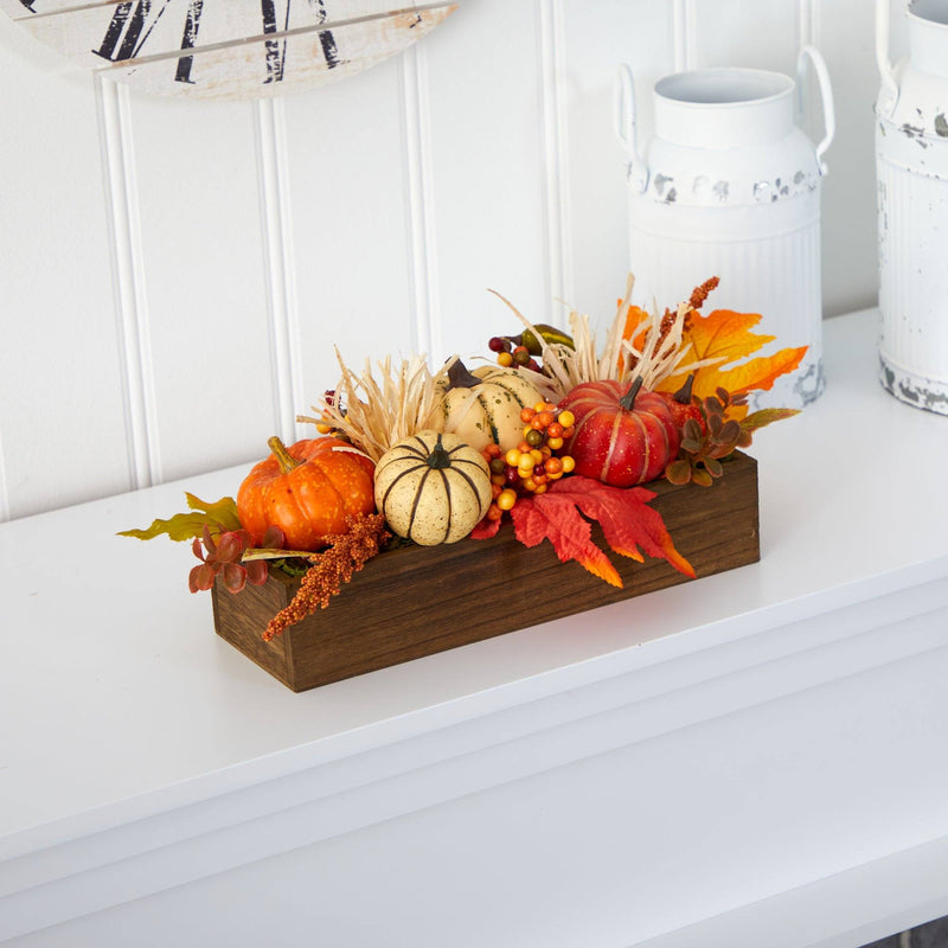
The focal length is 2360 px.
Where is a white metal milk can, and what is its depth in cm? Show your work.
Location: (734, 203)
Endpoints: (695, 71), (790, 405)
Size in the image = sqrt((790 - 695)**2 + (405 - 71)**2) = 347 px
Actual size ~ 21.3 cm
Depth = focal length * actual size / size in the image = 2360 * 21.3 / 347 = 144.9 cm
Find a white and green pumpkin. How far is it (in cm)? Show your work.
Location: (433, 487)
Endpoints: (376, 480), (489, 495)
Size in the image = sqrt((489 - 376)**2 + (495 - 480)**2) = 114 px
Actual size ~ 5.7 cm
Depth = focal length * actual size / size in the image = 2360 * 5.7 / 114 = 118.0 cm
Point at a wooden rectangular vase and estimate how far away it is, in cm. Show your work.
Location: (482, 587)
Endpoints: (231, 644), (757, 516)
Size in the image = sqrt((757 - 231)**2 + (644 - 516)**2) = 541 px
Actual size ~ 27.7 cm
Depth = focal length * actual size / size in the image = 2360 * 27.7 / 541 = 120.8 cm
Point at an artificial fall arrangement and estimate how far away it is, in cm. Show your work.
Location: (492, 462)
Endpoints: (122, 533), (800, 358)
Size in the image = sqrt((800 - 122)**2 + (533 - 358)**2) = 700 px
Actual size ~ 36.1 cm
Depth = focal length * actual size / size in the image = 2360 * 36.1 / 700 = 121.7 cm
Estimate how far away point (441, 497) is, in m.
1.16
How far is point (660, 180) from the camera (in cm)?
144.1
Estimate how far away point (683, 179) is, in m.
1.43
